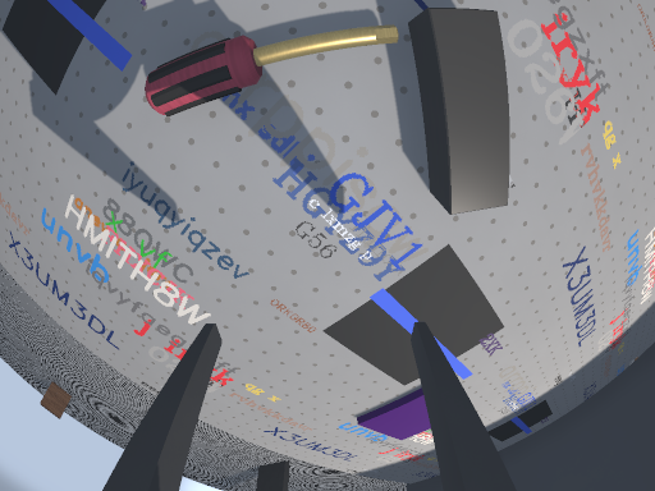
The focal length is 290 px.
Question: Could you estimate how far the tile at (399, 417) is from the camera?
Answer: 26.7 cm.

Question: For this image, is the screwdriver at (242, 65) less than 20 cm away from the camera?
Answer: yes

Question: The point at (348, 441): more than 20 cm from the lens or not?
Answer: yes

Question: Camera distance of the point at (361, 412)?
Answer: That's 27.4 cm.

Question: Pick the farther one: the point at (458, 148) or the point at (642, 278).
Answer: The farther one is the point at (642, 278).

